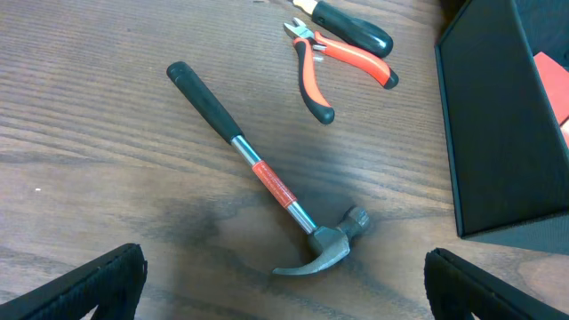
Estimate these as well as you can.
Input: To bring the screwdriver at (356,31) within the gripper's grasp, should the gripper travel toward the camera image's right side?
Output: yes
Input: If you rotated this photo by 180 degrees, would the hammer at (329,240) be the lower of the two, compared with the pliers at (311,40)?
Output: no
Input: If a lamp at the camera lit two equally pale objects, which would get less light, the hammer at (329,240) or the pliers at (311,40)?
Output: the pliers
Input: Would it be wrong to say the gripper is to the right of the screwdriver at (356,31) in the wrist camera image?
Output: yes
